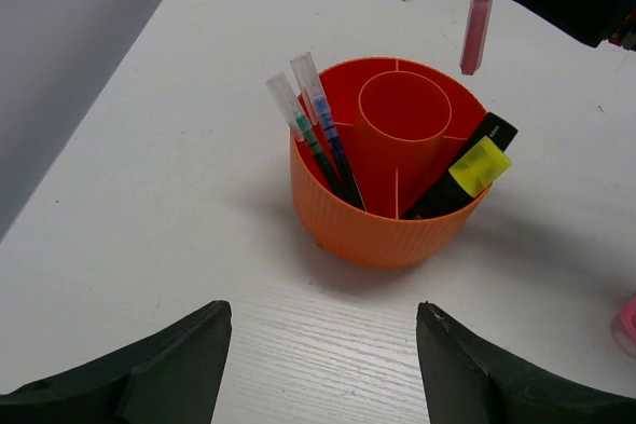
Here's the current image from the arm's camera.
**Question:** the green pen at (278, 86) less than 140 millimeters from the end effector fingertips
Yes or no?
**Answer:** No

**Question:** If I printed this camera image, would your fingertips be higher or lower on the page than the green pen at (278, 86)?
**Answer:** Lower

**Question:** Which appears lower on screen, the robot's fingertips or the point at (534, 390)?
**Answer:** The point at (534, 390)

